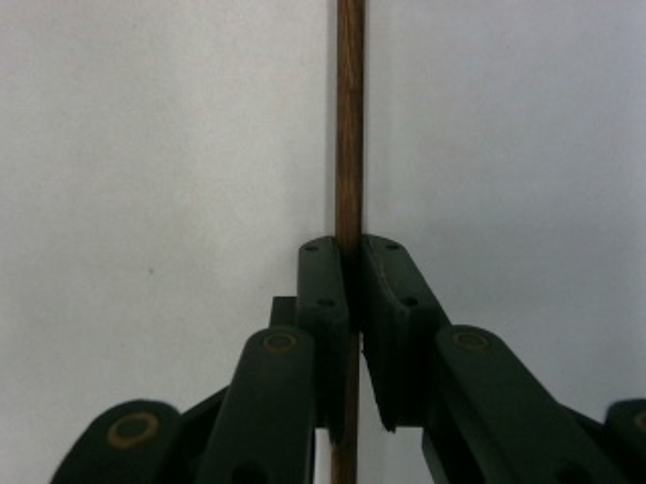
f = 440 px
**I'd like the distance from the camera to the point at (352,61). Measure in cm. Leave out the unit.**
10.0

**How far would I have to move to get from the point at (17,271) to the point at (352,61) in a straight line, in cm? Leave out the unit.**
9.8

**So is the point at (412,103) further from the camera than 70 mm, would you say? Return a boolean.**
True

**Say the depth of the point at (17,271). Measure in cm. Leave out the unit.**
11.0

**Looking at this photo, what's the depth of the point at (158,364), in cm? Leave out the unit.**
11.5

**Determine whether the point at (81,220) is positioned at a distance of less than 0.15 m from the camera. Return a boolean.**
True

